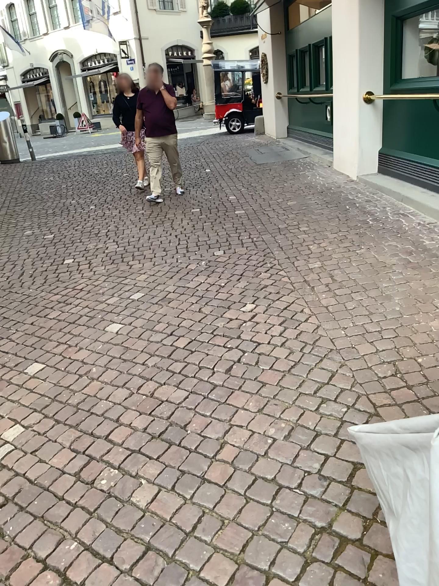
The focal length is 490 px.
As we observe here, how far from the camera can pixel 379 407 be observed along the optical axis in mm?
2172

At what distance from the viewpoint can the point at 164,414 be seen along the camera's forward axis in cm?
238

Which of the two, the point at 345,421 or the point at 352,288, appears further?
the point at 352,288

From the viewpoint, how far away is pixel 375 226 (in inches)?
177

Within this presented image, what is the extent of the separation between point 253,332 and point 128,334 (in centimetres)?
85

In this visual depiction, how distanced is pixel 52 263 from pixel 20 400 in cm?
241

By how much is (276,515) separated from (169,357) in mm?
1304

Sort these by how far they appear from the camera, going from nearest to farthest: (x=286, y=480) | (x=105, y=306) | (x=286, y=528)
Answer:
(x=286, y=528) < (x=286, y=480) < (x=105, y=306)

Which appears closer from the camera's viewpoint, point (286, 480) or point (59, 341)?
point (286, 480)

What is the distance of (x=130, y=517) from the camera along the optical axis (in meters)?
1.82

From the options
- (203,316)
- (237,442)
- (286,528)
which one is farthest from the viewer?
(203,316)

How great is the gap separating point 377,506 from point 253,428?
2.06 feet

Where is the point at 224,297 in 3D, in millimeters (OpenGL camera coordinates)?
(40, -79, -3510)

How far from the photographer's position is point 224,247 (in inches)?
179

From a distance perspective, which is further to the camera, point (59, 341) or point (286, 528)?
point (59, 341)

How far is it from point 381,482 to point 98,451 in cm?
148

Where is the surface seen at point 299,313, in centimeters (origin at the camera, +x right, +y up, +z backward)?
(52, -17, -312)

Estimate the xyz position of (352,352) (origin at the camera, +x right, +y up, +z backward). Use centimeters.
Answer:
(72, -35, -262)

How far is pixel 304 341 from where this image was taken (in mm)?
2805

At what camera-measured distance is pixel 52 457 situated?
220 cm

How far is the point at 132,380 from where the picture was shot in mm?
2705

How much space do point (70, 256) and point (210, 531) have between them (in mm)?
3776

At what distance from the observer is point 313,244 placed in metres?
4.28
